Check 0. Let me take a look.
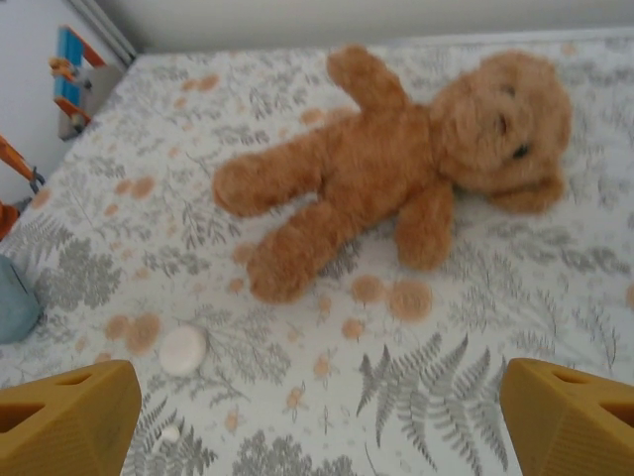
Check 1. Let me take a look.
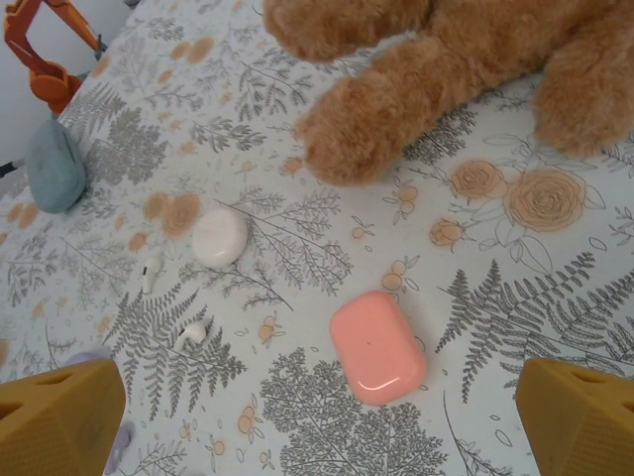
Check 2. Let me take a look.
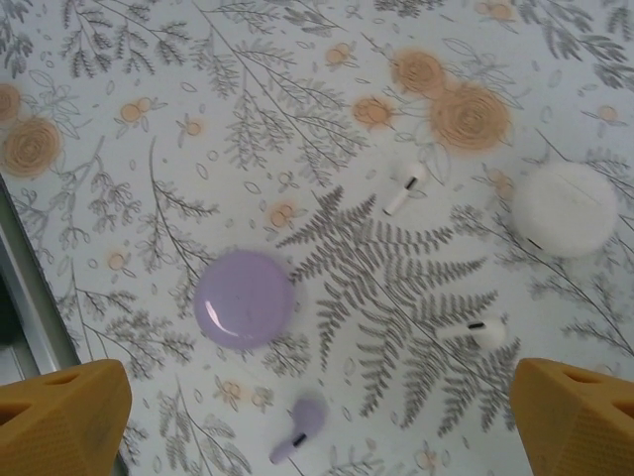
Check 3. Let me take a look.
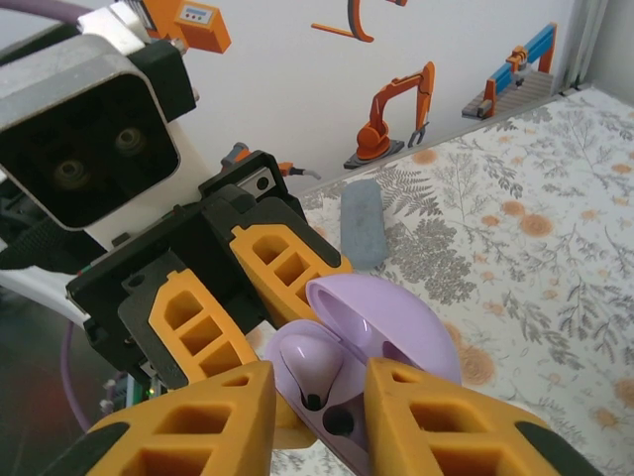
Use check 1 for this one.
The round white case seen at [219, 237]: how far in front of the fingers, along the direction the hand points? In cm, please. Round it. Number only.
20
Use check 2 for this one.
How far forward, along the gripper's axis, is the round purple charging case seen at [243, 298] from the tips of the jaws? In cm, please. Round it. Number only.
9
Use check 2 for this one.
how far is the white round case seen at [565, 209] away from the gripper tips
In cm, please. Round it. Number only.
16
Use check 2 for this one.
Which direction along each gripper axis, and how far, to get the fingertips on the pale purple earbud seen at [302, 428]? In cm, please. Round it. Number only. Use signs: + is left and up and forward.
[+1, -10, +6]
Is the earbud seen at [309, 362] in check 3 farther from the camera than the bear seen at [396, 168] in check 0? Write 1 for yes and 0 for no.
0
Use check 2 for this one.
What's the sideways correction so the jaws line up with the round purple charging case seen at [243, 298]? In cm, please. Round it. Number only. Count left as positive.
+4
